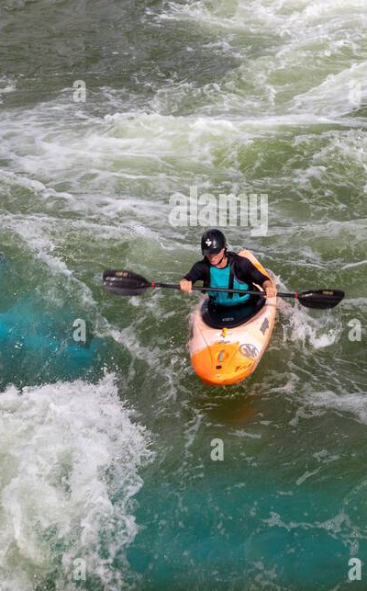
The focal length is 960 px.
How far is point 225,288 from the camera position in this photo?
9.68 metres

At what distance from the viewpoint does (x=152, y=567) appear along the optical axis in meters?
7.98

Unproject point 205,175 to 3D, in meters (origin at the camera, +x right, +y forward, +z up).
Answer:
(0.32, 13.69, 1.72)

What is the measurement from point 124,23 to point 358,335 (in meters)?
11.4

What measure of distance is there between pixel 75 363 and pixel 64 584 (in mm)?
2840

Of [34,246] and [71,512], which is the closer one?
[71,512]

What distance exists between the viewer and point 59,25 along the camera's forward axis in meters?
19.5

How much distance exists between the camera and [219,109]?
1569cm

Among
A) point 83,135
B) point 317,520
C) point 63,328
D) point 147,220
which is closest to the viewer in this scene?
point 317,520

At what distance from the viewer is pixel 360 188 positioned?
43.1 ft

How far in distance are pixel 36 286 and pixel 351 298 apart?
3.65m

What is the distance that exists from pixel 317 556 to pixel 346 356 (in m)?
2.73

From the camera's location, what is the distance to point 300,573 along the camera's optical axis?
7862 millimetres

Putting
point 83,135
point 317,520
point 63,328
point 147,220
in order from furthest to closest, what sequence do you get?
point 83,135
point 147,220
point 63,328
point 317,520

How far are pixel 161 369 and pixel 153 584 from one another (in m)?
2.74

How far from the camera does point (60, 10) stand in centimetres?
2023

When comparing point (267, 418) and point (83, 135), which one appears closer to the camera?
point (267, 418)

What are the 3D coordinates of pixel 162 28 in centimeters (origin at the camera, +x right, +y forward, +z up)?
(-42, 1933, 540)

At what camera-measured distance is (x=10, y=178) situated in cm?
1373

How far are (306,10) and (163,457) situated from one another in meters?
13.7

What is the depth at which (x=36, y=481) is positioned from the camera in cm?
877

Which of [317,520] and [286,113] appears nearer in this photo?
[317,520]

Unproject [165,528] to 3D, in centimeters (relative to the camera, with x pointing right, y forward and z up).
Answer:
(-15, 830, -198)
